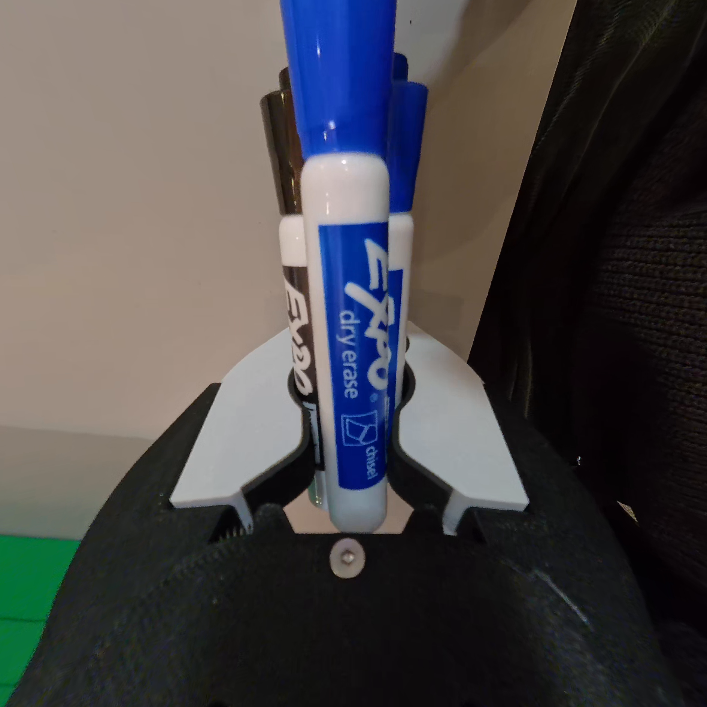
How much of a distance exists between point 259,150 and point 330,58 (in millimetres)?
105

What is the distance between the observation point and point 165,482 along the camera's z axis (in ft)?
0.215

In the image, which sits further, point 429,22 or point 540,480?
point 429,22

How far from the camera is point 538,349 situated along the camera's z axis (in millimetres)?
221

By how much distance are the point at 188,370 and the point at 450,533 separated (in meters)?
0.156

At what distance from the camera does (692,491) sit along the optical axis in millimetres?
153

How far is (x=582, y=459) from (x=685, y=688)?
118 millimetres

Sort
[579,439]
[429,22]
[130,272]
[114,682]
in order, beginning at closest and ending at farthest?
[114,682]
[429,22]
[130,272]
[579,439]

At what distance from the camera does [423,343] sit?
0.114 meters

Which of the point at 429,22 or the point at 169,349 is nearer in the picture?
the point at 429,22

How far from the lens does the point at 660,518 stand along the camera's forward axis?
0.172 m

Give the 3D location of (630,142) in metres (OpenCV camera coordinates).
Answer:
(0.156, -0.119, 0.171)

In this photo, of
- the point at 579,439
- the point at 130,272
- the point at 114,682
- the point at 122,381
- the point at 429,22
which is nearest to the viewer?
the point at 114,682

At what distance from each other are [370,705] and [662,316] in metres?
0.195

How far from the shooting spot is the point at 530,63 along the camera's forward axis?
0.125 metres

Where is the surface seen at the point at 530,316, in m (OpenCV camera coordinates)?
(0.128, -0.026, 0.219)

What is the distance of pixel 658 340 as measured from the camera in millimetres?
150

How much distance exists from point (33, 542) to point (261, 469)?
255 mm

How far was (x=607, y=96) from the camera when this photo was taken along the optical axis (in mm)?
168

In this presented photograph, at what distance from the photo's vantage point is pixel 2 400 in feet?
0.566

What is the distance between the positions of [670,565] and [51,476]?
0.379 metres

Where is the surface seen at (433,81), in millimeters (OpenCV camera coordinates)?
(34, -114, 127)

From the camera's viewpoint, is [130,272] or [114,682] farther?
[130,272]
